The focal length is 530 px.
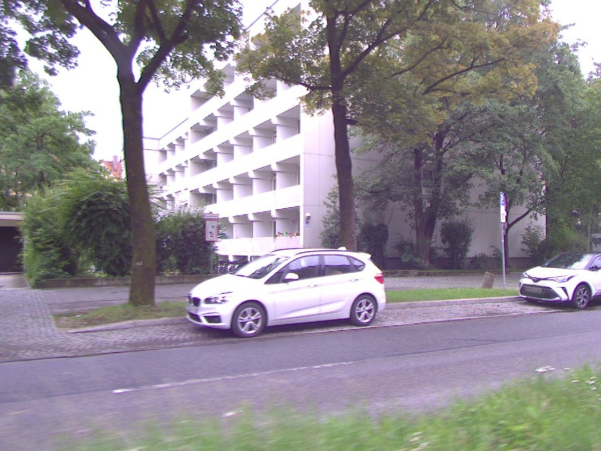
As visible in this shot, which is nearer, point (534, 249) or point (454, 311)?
point (454, 311)

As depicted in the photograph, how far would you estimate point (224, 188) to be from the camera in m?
40.3

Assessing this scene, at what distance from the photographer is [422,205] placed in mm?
26095

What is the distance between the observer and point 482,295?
15.6 metres

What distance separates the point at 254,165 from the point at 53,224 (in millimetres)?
15165

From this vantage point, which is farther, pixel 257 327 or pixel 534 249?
pixel 534 249

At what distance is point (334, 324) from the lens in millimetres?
10933

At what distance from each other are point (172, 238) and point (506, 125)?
575 inches

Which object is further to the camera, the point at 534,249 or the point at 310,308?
the point at 534,249

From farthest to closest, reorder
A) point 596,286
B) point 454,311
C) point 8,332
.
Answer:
point 596,286 > point 454,311 > point 8,332

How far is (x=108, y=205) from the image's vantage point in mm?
18828

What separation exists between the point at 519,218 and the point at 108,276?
25943 mm

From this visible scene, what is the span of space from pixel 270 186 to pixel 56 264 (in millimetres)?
16290

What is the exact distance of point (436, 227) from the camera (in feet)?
105

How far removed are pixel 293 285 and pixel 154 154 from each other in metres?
54.2

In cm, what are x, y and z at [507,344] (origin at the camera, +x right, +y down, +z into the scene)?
(323, 178, 810)

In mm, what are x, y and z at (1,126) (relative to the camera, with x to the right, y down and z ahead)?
(-24375, -7740, 43864)

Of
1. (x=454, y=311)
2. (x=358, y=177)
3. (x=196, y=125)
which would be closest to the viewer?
(x=454, y=311)

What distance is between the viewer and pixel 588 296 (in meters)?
16.4

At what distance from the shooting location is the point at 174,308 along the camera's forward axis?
11.7m

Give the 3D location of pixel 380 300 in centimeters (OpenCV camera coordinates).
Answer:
(176, 159, 1157)

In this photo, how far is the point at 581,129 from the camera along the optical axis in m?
27.7

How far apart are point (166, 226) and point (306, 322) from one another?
10.3 metres
